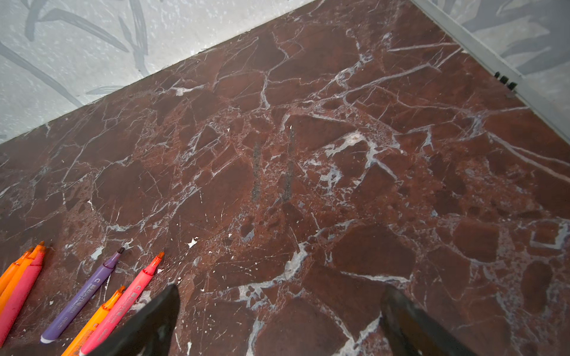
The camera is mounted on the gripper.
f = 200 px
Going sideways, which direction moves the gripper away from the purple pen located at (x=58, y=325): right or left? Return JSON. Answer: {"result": "right"}
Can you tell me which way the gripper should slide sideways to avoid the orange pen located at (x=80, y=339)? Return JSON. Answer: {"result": "right"}
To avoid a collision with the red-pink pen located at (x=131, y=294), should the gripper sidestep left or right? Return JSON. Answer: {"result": "right"}
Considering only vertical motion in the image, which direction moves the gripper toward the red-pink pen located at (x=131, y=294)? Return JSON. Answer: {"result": "down"}
